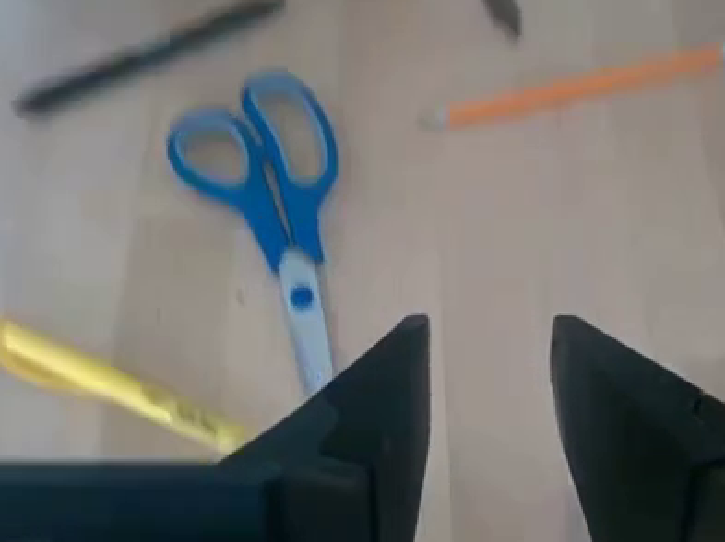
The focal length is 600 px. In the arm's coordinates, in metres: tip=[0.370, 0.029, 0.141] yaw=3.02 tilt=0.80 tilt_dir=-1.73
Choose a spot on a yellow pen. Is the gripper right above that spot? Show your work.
Yellow pen: pixel (43, 364)
Where the gripper would land: (448, 459)
Gap right in the image: about -0.163 m
Gap up in the image: about 0.031 m
Image right, in the arm's axes = (cos(yaw), sin(yaw)) = (cos(3.02), sin(3.02)) = (-0.993, 0.121)
Image up, in the arm's axes = (-sin(yaw), cos(yaw)) = (-0.121, -0.993)
Move = gap right * image right + gap up * image up = -0.163 * (-0.993, 0.121) + 0.031 * (-0.121, -0.993) = (0.158, -0.051) m
Target = tip + move = (0.370, 0.029) + (0.158, -0.051) = (0.528, -0.022) m
Distance to move = sqrt(0.158^2 + (-0.051)^2) = 0.166 m
Lined up (within 0.02 m)? 0.166 >= 0.02, so no
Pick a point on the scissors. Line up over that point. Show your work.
Scissors: pixel (285, 236)
Where the gripper would land: (448, 459)
Gap right in the image: about -0.074 m
Gap up in the image: about 0.092 m
Image right, in the arm's axes = (cos(yaw), sin(yaw)) = (cos(3.02), sin(3.02)) = (-0.993, 0.121)
Image up, in the arm's axes = (-sin(yaw), cos(yaw)) = (-0.121, -0.993)
Move = gap right * image right + gap up * image up = -0.074 * (-0.993, 0.121) + 0.092 * (-0.121, -0.993) = (0.062, -0.100) m
Target = tip + move = (0.370, 0.029) + (0.062, -0.100) = (0.432, -0.071) m
Distance to move = sqrt(0.062^2 + (-0.100)^2) = 0.118 m
Lined up before the move (within 0.02 m)? 0.118 >= 0.02, so no
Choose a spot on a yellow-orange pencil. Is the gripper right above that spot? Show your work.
Yellow-orange pencil: pixel (700, 61)
Where the gripper would land: (448, 459)
Gap right in the image: about 0.140 m
Gap up in the image: about 0.208 m
Image right, in the arm's axes = (cos(yaw), sin(yaw)) = (cos(3.02), sin(3.02)) = (-0.993, 0.121)
Image up, in the arm's axes = (-sin(yaw), cos(yaw)) = (-0.121, -0.993)
Move = gap right * image right + gap up * image up = 0.140 * (-0.993, 0.121) + 0.208 * (-0.121, -0.993) = (-0.164, -0.190) m
Target = tip + move = (0.370, 0.029) + (-0.164, -0.190) = (0.206, -0.161) m
Distance to move = sqrt((-0.164)^2 + (-0.190)^2) = 0.251 m
Lined up (within 0.02 m)? 0.251 >= 0.02, so no
